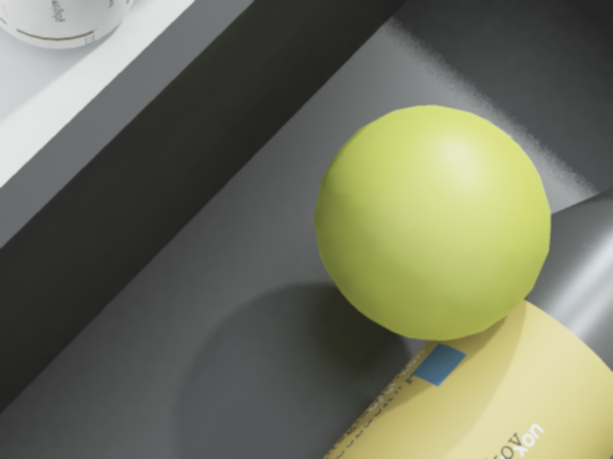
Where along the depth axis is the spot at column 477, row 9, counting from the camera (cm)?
62 centimeters

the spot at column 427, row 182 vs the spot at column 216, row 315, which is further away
the spot at column 216, row 315

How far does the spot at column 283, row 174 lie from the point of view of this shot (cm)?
60 centimeters

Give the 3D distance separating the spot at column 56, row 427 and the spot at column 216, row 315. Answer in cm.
7 centimeters

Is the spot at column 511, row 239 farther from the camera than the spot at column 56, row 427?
no

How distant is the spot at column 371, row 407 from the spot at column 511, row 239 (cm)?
9 centimeters

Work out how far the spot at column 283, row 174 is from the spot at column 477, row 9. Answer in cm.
11 centimeters

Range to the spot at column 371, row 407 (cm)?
53 centimeters

